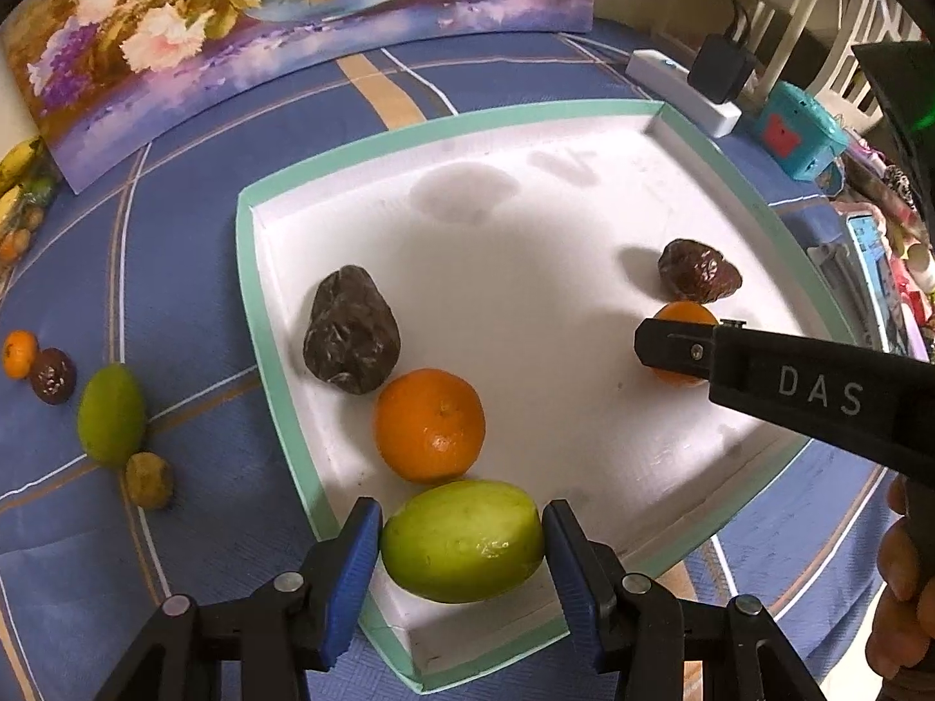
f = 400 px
Operator: Find the true width of the green fruit at (463, 540).
Robot: 0.048 metres
Operator: What depth would a depth sensor at the camera report for the green fruit at (463, 540)?
Robot: 0.103 metres
Operator: How do the white tray at (509, 235) and the dark lumpy fruit at (352, 342) compare, which is closer to the camera?
Robot: The dark lumpy fruit
